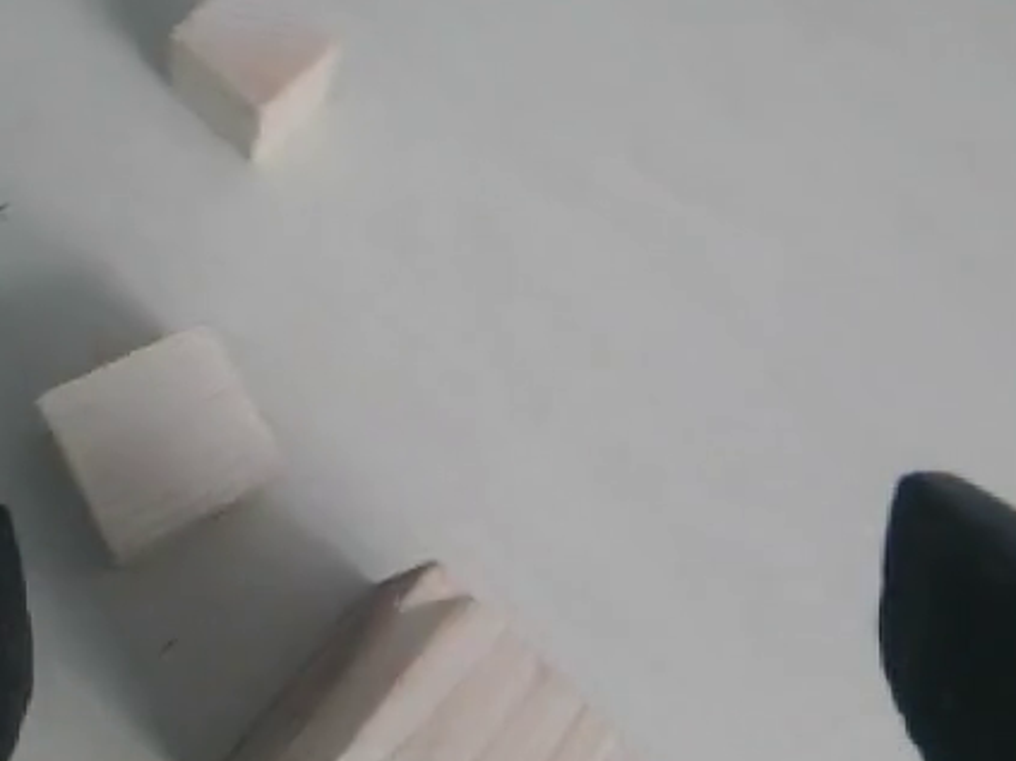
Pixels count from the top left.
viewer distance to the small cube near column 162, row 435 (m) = 0.32
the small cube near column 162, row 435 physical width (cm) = 5
